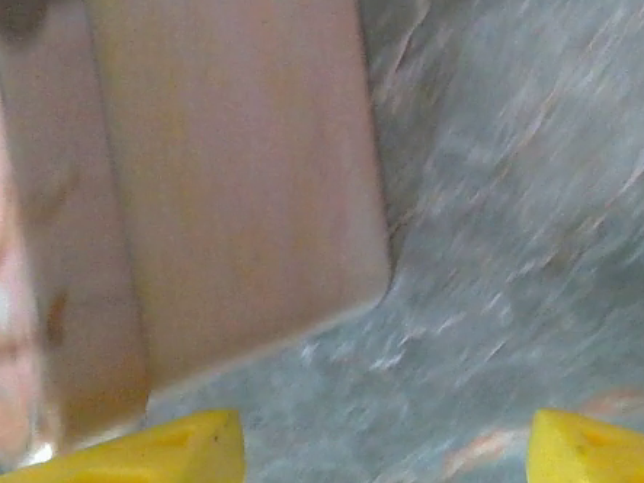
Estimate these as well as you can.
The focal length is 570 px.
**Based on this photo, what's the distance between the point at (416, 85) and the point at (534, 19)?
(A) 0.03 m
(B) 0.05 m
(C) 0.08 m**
A

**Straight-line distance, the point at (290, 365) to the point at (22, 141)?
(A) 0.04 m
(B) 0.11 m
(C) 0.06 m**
B

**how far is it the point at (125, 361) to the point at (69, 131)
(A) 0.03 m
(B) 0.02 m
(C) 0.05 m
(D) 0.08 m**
A

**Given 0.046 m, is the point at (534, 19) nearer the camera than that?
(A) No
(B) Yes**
A

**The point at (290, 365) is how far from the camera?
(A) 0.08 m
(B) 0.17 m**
B

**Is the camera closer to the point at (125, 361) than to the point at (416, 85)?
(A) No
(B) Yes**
B

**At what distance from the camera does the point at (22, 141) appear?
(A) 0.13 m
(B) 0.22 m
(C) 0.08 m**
C

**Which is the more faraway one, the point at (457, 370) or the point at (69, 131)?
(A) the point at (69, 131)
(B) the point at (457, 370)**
B

